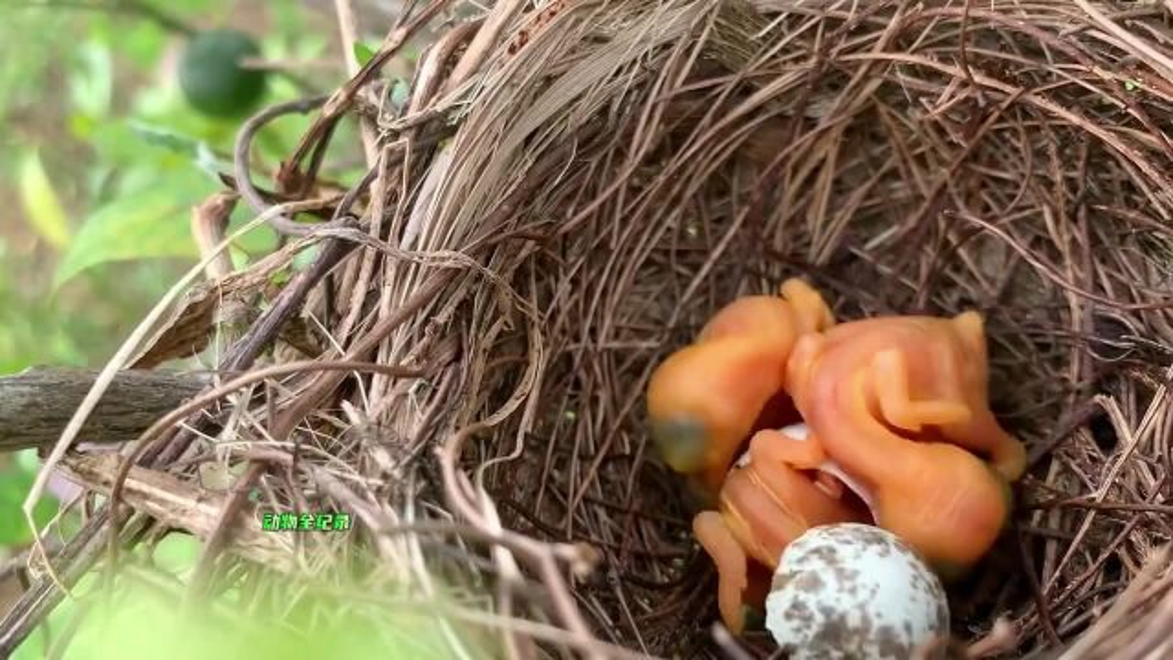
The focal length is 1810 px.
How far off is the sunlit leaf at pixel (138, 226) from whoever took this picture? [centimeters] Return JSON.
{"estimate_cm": 50.7}

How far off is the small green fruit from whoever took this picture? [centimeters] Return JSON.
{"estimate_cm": 54.2}

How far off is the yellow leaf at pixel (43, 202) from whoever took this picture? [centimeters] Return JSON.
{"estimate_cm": 61.2}

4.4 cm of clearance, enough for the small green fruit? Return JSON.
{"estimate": true}

